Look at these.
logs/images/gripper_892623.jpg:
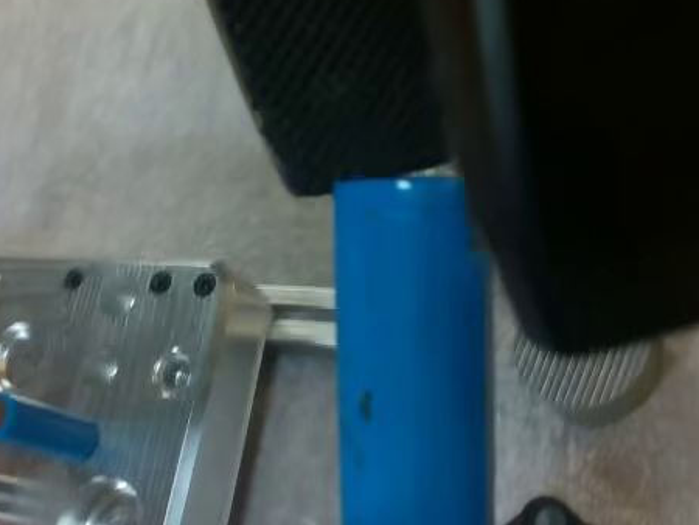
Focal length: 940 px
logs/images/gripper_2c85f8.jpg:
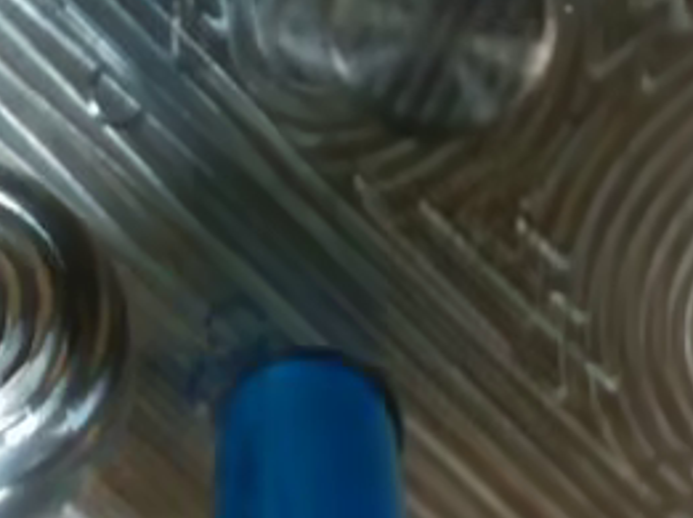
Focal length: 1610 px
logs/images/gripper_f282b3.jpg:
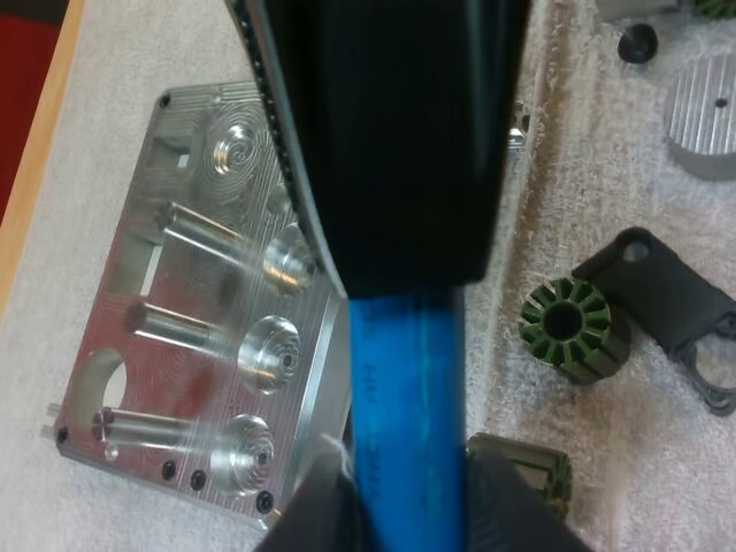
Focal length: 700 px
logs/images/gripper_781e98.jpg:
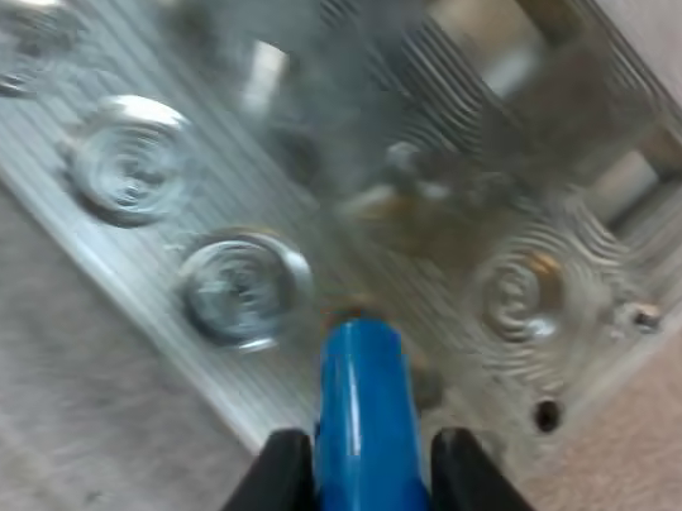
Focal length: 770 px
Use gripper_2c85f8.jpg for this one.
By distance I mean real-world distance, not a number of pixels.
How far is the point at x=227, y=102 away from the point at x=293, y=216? approximately 13 mm
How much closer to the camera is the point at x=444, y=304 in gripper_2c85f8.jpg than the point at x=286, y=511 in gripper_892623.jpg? 219 mm
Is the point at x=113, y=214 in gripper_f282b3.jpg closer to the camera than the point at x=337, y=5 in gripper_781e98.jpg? no
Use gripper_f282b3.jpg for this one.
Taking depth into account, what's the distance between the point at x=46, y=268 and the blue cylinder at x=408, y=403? approximately 554 mm
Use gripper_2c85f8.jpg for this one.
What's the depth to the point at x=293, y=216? approximately 157 mm
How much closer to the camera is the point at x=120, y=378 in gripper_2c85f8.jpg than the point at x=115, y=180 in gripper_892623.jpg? 332 mm
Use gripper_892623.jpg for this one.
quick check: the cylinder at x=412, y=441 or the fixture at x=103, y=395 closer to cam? the cylinder
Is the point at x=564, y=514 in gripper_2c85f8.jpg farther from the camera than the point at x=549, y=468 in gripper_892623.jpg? no
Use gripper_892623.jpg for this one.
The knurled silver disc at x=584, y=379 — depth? approximately 322 mm
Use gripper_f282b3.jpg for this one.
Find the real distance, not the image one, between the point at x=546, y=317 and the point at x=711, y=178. approximately 100 mm
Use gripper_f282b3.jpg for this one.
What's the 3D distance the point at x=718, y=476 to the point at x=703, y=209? approximately 115 mm
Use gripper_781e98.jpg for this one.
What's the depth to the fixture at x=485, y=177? approximately 253 mm
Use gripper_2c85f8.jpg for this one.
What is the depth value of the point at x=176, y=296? approximately 157 mm
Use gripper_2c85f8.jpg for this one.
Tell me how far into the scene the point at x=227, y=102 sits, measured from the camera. approximately 154 mm
